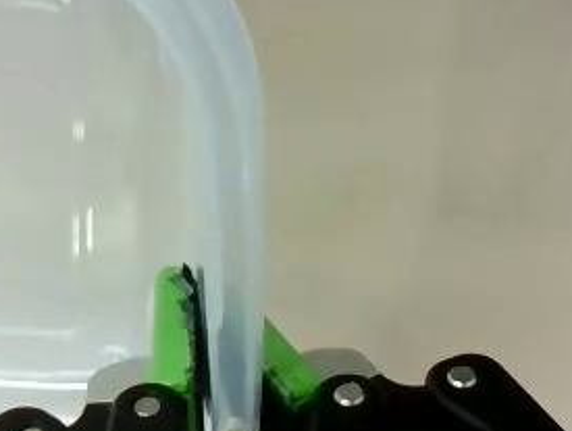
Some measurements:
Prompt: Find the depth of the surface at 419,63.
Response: about 34 cm

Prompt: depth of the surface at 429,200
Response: about 37 cm

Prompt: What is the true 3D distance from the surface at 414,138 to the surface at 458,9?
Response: about 6 cm

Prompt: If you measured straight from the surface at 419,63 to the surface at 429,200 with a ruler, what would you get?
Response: about 7 cm

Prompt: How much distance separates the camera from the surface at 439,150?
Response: about 36 cm

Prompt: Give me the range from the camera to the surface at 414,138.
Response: about 35 cm

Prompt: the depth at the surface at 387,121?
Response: about 35 cm

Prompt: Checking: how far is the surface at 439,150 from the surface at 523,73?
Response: about 5 cm

